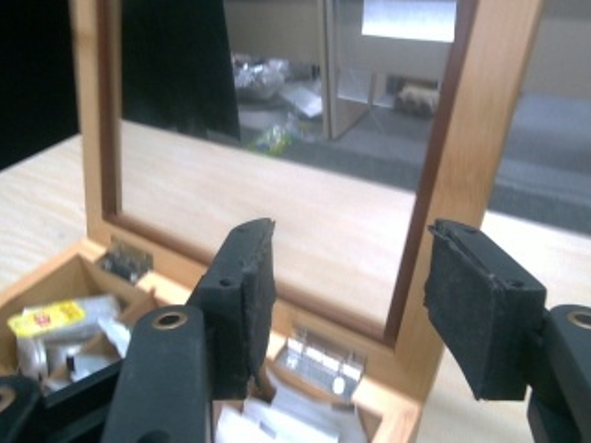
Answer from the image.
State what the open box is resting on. The open box is resting on a light-coloured tabletop.
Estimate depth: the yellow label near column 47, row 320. 22.0 cm
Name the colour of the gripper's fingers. The gripper's fingers are black.
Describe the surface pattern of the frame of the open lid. The frame has a fine, natural wood grain.
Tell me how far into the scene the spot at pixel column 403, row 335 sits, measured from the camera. 15.6 cm
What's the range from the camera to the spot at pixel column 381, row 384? 16.8 cm
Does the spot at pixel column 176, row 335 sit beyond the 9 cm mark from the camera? No
